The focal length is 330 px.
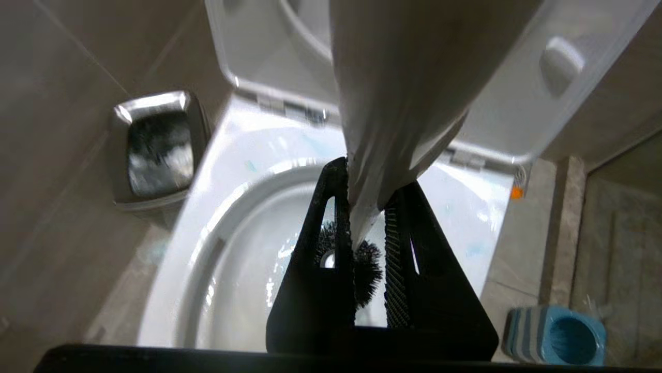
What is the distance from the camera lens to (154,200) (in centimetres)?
55.9

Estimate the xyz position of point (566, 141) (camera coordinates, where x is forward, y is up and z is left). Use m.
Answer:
(0.800, 0.119, -0.575)

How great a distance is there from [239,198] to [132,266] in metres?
0.554

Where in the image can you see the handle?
[399, 78]

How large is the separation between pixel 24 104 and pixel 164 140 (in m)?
0.225

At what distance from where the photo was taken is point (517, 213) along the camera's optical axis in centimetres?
84.4

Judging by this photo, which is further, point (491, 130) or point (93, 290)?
point (93, 290)

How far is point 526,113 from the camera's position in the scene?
0.321 meters

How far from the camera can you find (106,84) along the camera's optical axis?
0.605 meters

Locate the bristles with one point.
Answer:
(364,264)

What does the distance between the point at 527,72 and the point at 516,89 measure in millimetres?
19

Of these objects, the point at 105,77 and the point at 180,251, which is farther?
the point at 105,77

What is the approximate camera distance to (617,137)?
2.370 feet

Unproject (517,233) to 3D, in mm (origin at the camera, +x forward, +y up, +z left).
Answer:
(824, -108, -468)

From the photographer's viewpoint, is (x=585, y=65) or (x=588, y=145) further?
(x=588, y=145)

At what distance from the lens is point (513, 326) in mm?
702

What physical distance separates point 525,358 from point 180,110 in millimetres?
822

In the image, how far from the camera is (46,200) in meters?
0.575

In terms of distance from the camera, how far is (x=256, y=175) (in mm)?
439

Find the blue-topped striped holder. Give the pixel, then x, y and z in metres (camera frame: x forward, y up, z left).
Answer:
[560, 337], at (0.596, -0.267, -0.417)
